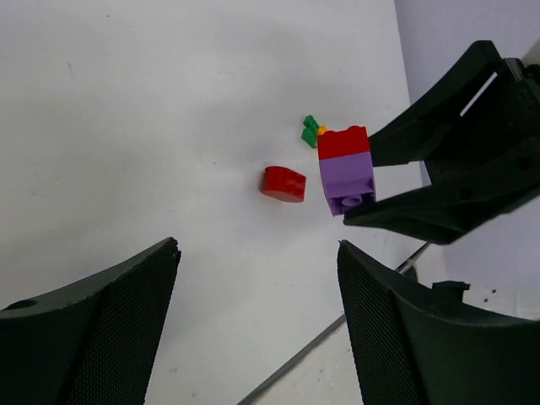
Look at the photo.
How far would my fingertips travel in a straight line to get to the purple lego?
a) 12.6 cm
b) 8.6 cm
b
